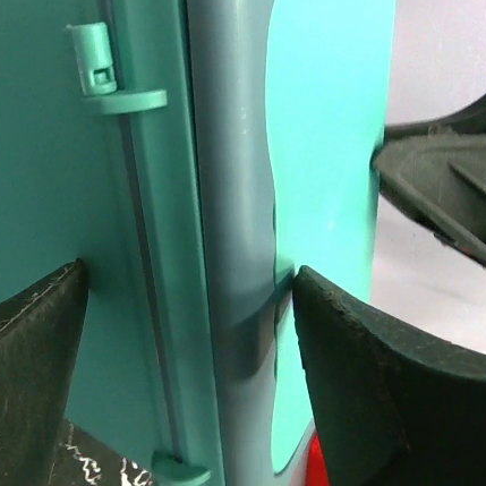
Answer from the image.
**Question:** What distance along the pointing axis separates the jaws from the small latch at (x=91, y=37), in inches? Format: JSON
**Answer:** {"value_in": 0.3}

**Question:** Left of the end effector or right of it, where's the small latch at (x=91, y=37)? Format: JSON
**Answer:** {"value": "left"}

